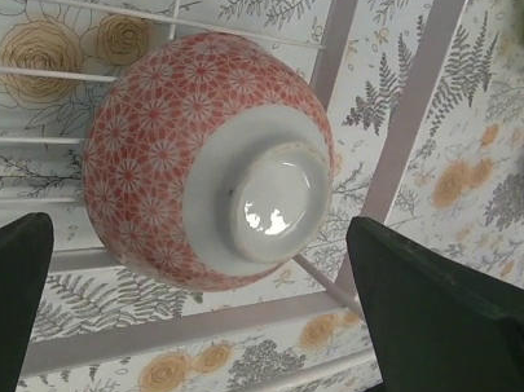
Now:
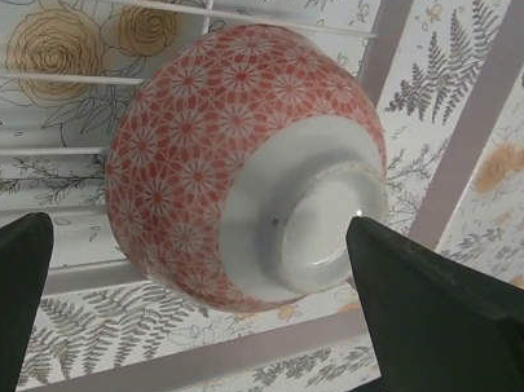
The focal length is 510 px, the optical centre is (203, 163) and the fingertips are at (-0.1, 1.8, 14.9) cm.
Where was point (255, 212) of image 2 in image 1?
[214, 185]
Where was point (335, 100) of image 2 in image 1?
[283, 92]
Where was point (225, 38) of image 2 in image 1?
[188, 42]
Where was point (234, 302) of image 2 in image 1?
[199, 275]
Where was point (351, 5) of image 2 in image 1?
[305, 26]
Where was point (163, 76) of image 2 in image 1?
[134, 74]
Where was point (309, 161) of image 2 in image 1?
[260, 140]
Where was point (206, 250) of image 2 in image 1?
[171, 222]
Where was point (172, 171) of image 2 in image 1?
[141, 151]
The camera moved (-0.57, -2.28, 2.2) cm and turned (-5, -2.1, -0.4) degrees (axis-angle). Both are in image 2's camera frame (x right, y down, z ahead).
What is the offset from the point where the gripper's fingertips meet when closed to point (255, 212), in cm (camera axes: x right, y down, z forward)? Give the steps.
Same point in image 1: (214, 185)
Lens distortion: small
With the camera's turn undone = (214, 185) rotated by (5, 2.1, 0.4) degrees = (233, 141)
Parallax in y = 141 - 212 = -71 px
Pixels from centre = 141 - 163 = -22 px
Depth = (focal length * move down - pixels from centre * move ahead) / parallax = (510 * (-2.28) - (-22) * 2.2) / (-71) = (-1162.8 - (-48.4)) / (-71) = -1114.4 / (-71) = 15.7 cm
Right of the camera = (x - centre x) * depth / focal length = (255 - 203) * 15.7 / 510 = 1.6 cm
Down from the camera = (y - centre y) * depth / focal length = (212 - 163) * 15.7 / 510 = 1.5 cm
Offset = (right, down, depth) - fingertips = (1.6, 1.5, 15.7) - (-0.1, 1.8, 14.9) = (1.7, -0.3, 0.8) cm
Between the fingers? maybe
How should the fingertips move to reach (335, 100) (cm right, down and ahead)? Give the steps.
Same point in image 1: (283, 92)
Lens distortion: small
With the camera's turn undone = (283, 92) rotated by (5, 2.1, 0.4) degrees = (304, 46)
Parallax in y = 46 - 100 = -54 px
Pixels from centre = 46 - 163 = -117 px
Depth = (focal length * move down - pixels from centre * move ahead) / parallax = (510 * (-2.28) - (-117) * 2.2) / (-54) = (-1162.8 - (-257.4)) / (-54) = -905.4 / (-54) = 16.8 cm
Right of the camera = (x - centre x) * depth / focal length = (335 - 203) * 16.8 / 510 = 4.3 cm
Down from the camera = (y - centre y) * depth / focal length = (100 - 163) * 16.8 / 510 = -2.1 cm
Offset = (right, down, depth) - fingertips = (4.3, -2.1, 16.8) - (-0.1, 1.8, 14.9) = (4.4, -3.9, 1.9) cm
Between the fingers? no
